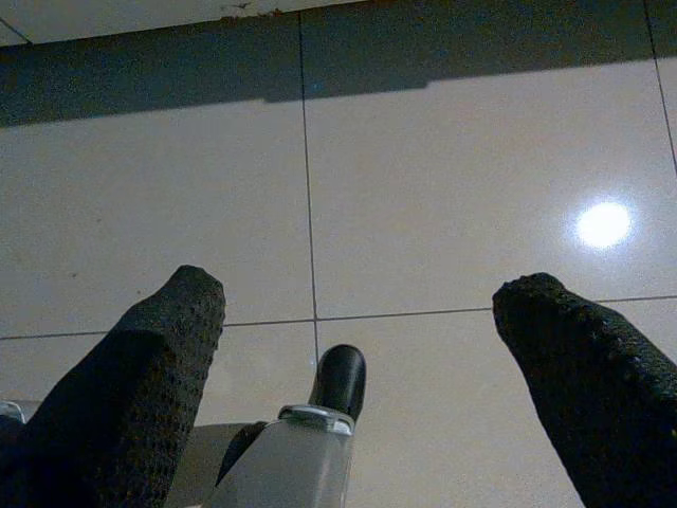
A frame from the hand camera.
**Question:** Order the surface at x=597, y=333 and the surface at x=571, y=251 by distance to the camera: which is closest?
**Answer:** the surface at x=597, y=333

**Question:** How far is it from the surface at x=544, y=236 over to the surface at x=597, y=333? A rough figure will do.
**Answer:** 25 inches

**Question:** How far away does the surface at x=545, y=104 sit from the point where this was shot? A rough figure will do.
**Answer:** 27 inches

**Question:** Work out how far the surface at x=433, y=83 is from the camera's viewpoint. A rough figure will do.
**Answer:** 28 inches

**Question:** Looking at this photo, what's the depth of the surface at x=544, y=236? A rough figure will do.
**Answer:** 26 inches

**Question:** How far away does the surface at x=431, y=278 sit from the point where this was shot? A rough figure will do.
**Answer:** 26 inches

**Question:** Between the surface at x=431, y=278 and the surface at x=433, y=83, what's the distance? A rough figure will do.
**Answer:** 13 inches

